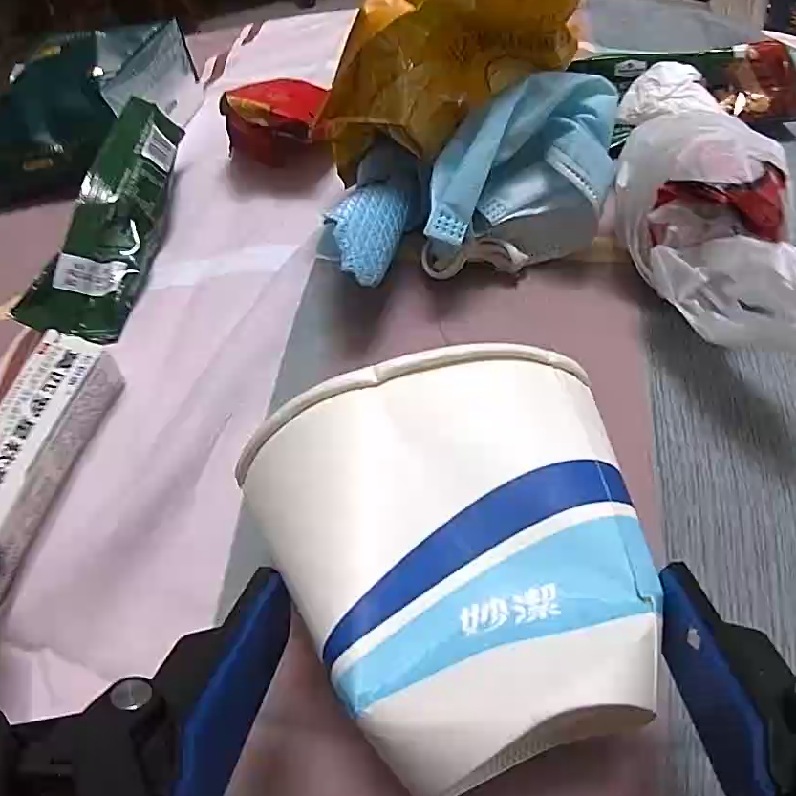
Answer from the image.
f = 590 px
Query: Does a 0.04 meters opening suffice to grasp the white paper cup across its width?
Result: no
Query: closer one? the yellow snack bag / the green wrapper at 89,286
Result: the yellow snack bag
